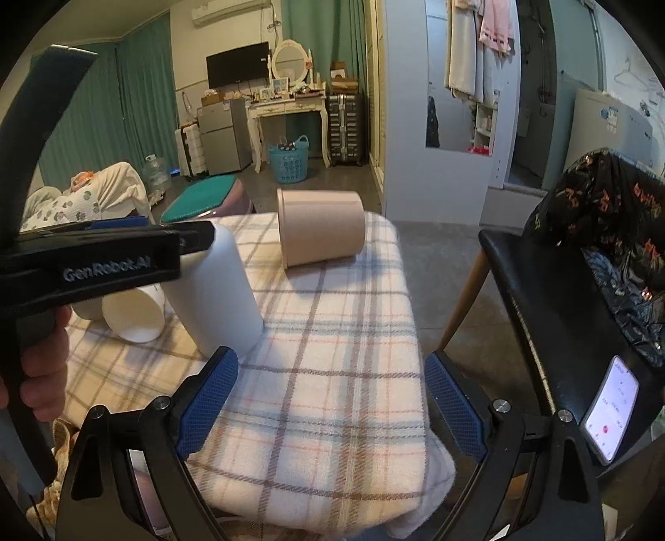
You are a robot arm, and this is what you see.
Prompt: If the right half of the photo were blacked out, could you still see the plain white cup located at x=132, y=312?
A) yes
B) no
Response: A

Prompt: If the image were wrongly displayed as its mirror image, which way would one look from the tan cup located at x=322, y=226 to find the plain white cup located at x=132, y=312, right or left?
A) left
B) right
Response: B

Prompt: If the picture loses rows of pixels from its bottom, does the tan cup located at x=322, y=226 outlast the plain white cup located at x=132, y=312?
A) yes
B) no
Response: A

